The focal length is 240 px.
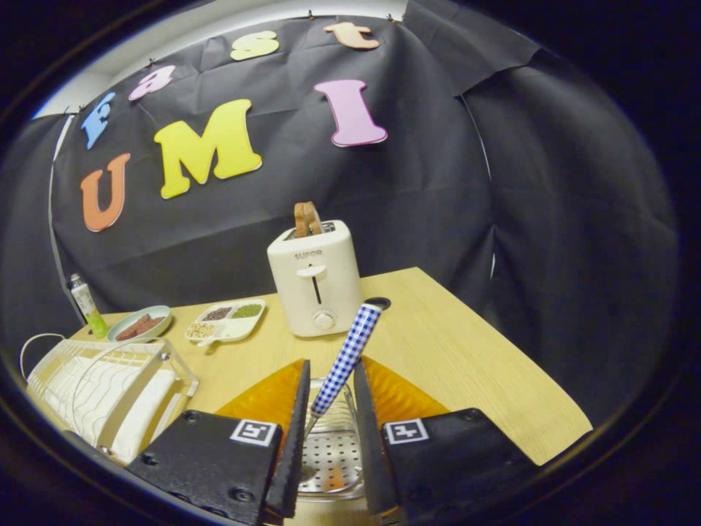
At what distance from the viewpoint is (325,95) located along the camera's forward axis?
1.685 ft

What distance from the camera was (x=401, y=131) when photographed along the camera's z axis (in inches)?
22.69

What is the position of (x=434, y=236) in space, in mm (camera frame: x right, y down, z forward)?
(252, -92, 673)

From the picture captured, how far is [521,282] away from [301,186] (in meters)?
0.736

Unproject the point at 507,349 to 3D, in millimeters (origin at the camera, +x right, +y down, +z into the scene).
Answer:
(209, 126, 235)

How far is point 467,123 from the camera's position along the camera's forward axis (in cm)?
57.6

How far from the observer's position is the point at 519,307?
0.613 m

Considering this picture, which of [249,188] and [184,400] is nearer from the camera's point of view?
[184,400]

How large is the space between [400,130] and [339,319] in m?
0.618

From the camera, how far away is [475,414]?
2.49 inches

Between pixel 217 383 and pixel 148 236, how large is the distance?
2.002ft

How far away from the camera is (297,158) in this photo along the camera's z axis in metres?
0.559

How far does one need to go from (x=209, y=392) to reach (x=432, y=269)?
2.207 feet

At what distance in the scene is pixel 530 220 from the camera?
507 millimetres

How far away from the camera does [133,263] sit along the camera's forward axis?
0.535 meters

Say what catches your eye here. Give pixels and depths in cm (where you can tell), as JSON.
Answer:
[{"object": "white toaster", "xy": [316, 281], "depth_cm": 29.8}, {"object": "white dish rack", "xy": [100, 387]}, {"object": "small bottle", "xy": [87, 302]}, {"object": "divided tray", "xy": [227, 319], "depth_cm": 41.4}, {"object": "perforated metal basket", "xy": [327, 452]}, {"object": "small dish", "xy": [141, 324], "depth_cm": 39.4}]

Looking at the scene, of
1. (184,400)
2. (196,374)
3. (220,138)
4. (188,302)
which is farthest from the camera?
(188,302)
